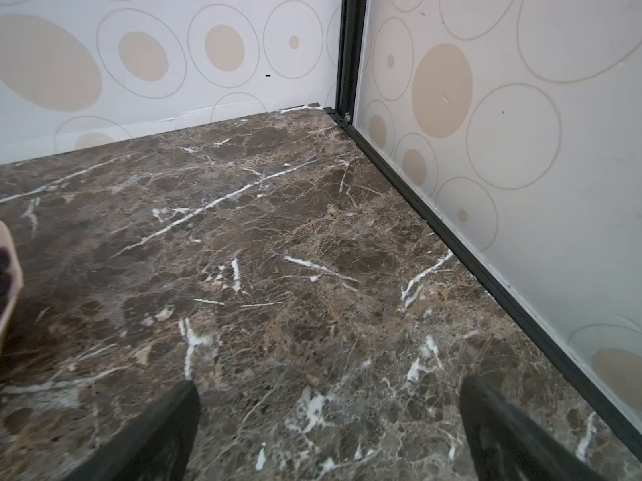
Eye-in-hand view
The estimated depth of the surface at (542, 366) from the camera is 0.23 meters.
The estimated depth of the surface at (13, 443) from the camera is 0.20 meters.
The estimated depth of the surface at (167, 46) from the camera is 0.39 meters.
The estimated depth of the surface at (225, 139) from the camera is 0.44 meters.
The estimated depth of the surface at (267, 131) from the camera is 0.45 meters.
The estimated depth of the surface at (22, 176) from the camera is 0.37 meters.
